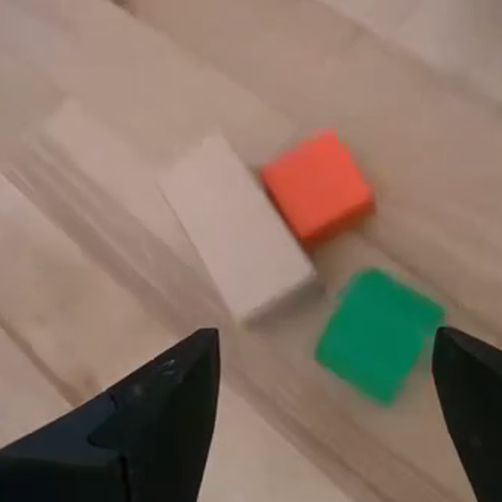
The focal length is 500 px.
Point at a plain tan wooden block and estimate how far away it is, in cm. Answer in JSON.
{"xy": [254, 258], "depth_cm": 14.9}
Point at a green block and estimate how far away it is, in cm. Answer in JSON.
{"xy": [386, 319], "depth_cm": 14.5}
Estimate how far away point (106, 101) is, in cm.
21.3
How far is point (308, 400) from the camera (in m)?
0.166
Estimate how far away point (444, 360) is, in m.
0.103
